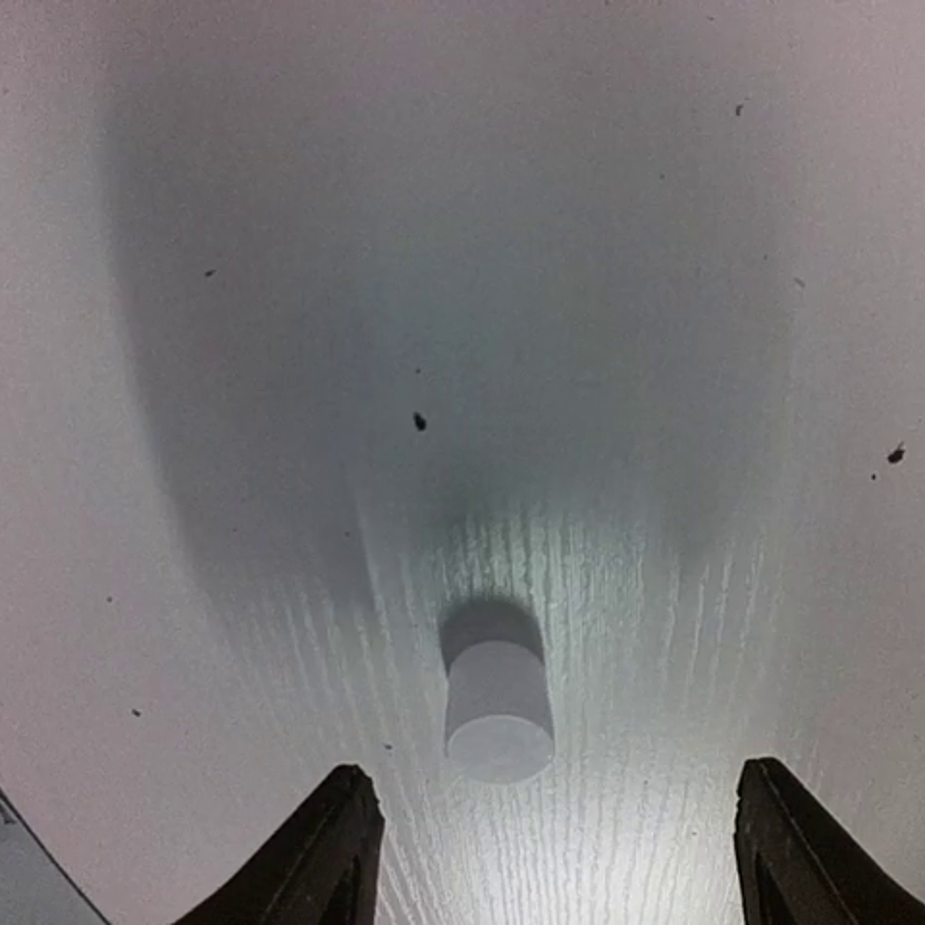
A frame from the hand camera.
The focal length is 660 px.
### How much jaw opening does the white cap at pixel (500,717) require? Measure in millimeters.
18 millimeters.

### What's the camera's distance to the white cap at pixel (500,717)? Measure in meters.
0.11 meters.

